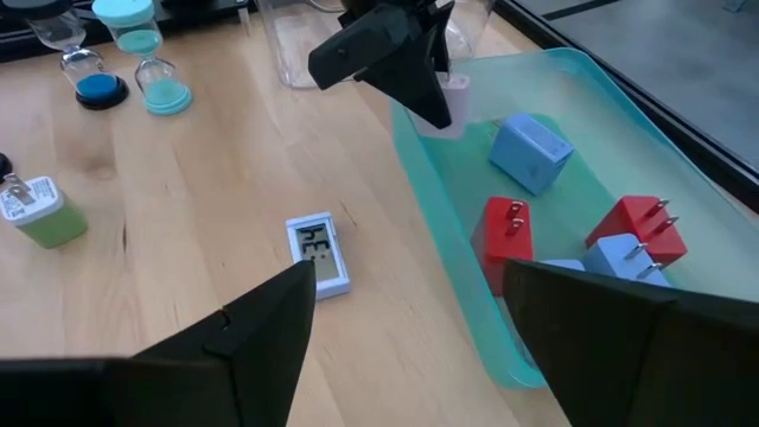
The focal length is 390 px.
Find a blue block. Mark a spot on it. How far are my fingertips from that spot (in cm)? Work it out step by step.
Where the fingertips would meet: at (416, 278), depth ~ 10.9 cm
Blue block: at (530, 152), depth ~ 31.0 cm
Ahead = object depth - fingertip depth = 31.0 - 10.9 = 20.1 cm
Right of the fingertips ~ 11.2 cm
Down from the fingertips ~ -6.8 cm
Total distance = sqrt(ahead**2 + right**2 + down**2) = sqrt(20.1**2 + 11.2**2 + (-6.8)**2) = 24.0 cm
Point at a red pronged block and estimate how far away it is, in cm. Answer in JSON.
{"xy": [638, 217], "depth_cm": 25.2}
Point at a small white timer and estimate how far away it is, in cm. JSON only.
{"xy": [312, 235], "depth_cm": 28.8}
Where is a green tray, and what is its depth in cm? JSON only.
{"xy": [549, 83], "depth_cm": 36.5}
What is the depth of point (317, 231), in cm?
29.0
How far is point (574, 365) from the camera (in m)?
0.08
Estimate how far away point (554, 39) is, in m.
0.45
